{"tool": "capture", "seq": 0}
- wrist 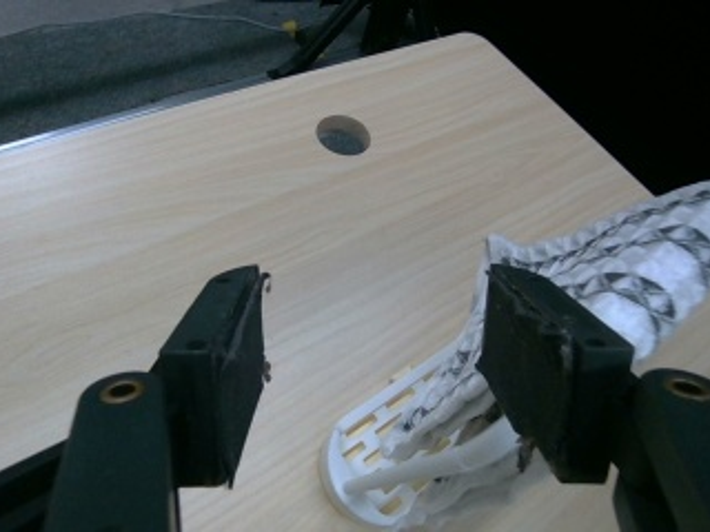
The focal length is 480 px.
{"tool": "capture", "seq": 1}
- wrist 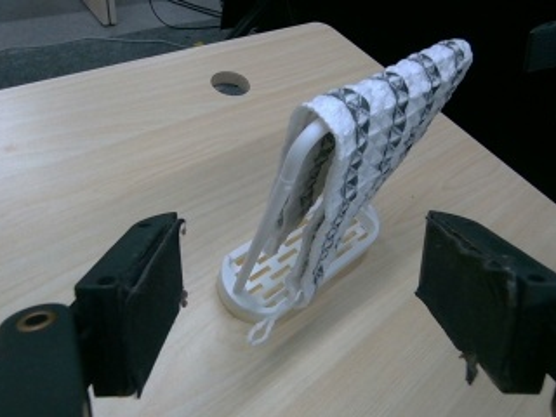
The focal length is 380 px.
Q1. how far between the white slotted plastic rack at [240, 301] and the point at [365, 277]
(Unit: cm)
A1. 12.9

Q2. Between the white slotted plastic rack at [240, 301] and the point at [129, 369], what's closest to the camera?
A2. point at [129, 369]

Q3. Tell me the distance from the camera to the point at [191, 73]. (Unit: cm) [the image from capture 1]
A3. 47.0

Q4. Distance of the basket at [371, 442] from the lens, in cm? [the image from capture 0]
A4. 28.6

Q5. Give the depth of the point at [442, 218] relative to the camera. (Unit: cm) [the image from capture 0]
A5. 40.6

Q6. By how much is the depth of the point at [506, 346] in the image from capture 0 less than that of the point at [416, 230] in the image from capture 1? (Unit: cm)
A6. 30.7

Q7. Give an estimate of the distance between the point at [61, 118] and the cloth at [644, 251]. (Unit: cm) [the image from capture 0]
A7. 132.6

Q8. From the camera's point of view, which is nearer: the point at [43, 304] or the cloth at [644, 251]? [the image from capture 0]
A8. cloth at [644, 251]

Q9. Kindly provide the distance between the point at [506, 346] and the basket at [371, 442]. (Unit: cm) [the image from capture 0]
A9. 21.4

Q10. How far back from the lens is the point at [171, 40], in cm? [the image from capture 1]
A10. 158.2

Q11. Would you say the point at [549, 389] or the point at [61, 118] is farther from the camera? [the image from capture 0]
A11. point at [61, 118]

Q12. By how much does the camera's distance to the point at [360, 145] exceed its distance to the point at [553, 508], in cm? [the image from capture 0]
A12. 13.0

